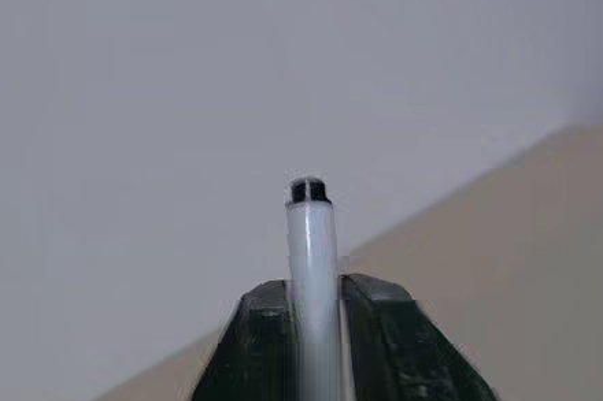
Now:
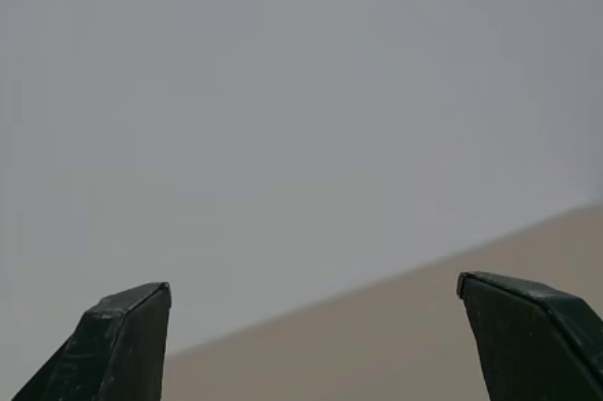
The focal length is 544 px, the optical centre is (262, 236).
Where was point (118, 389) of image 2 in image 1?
on the gripper
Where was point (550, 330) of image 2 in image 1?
on the gripper
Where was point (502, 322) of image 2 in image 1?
on the gripper
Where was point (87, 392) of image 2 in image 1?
on the gripper
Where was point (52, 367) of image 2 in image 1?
on the gripper
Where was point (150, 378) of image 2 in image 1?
on the gripper
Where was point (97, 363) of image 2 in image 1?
on the gripper
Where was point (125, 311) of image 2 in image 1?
on the gripper
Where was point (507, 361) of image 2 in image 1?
on the gripper
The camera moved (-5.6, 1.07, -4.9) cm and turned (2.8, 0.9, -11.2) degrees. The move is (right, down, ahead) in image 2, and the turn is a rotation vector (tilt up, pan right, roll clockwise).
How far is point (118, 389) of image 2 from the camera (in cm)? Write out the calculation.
In image 1: it moves with the camera, so can't triangulate
Depth by eye ~ 6.9 cm
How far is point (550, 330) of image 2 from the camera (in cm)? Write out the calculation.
In image 1: it moves with the camera, so can't triangulate
Depth by eye ~ 7.4 cm
